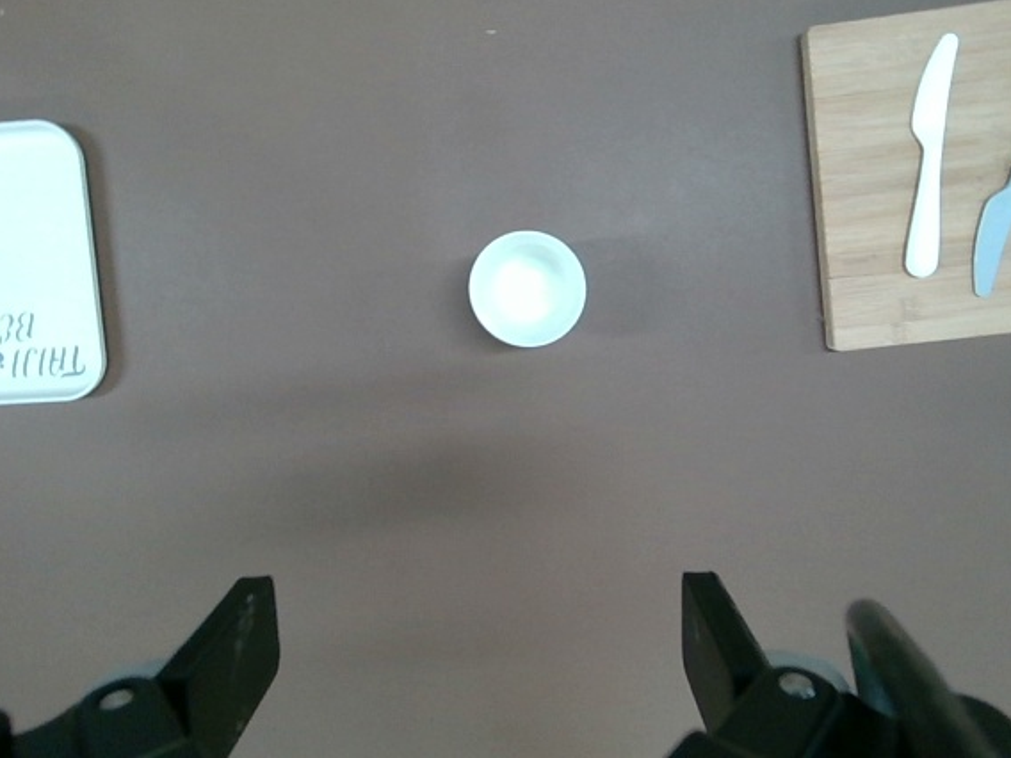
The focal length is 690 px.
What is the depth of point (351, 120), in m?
0.528
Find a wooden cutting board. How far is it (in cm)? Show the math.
Position in the image: (862, 64)
Edges: (943, 9), (973, 335)
Span in pixels = sqrt((973 - 943)^2 + (335 - 9)^2) = 327 px
True span ≈ 23.7 cm
Distance = focal length * true span / span in pixels = 690 * 23.7 / 327 = 50.0 cm
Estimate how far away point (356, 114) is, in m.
0.528
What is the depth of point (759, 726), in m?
0.094
